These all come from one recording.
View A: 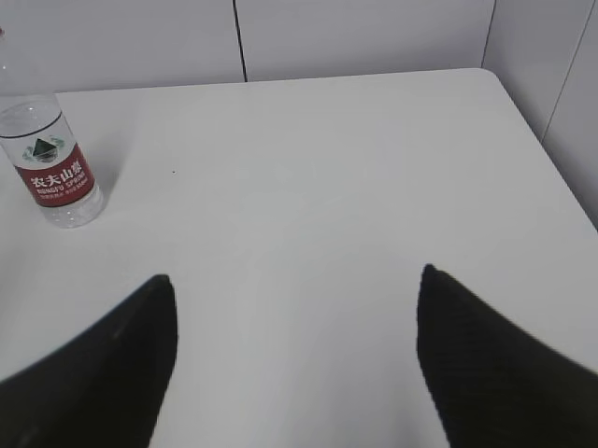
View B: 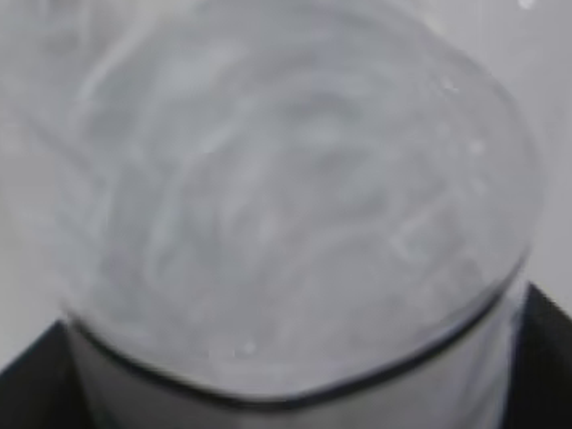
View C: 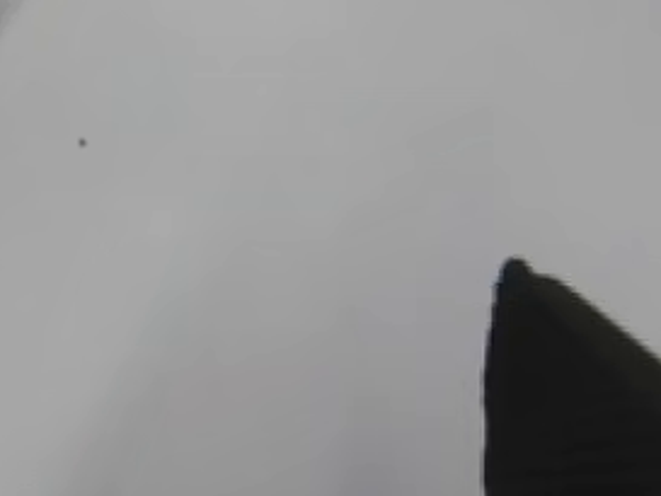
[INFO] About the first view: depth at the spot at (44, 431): 6.1 cm.
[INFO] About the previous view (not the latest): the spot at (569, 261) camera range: 40.9 cm.
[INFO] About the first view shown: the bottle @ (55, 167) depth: 43.5 cm.
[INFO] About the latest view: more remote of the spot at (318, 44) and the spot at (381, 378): The spot at (318, 44).
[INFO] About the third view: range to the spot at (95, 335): 33.8 cm.
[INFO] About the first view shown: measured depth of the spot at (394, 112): 61.2 cm.
